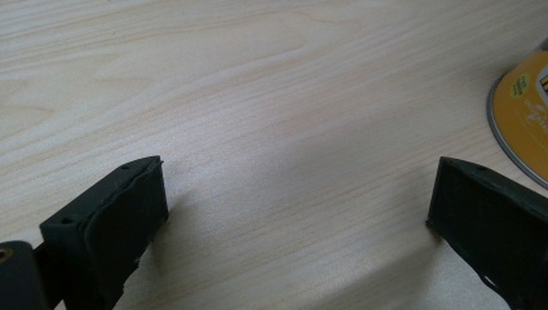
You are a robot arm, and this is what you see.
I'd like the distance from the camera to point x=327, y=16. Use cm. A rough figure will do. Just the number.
15
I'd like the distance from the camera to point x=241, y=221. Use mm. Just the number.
99
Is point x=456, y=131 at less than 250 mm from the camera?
Yes
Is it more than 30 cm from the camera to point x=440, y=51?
No
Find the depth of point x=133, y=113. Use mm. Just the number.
119
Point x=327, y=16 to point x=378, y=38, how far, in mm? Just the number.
29
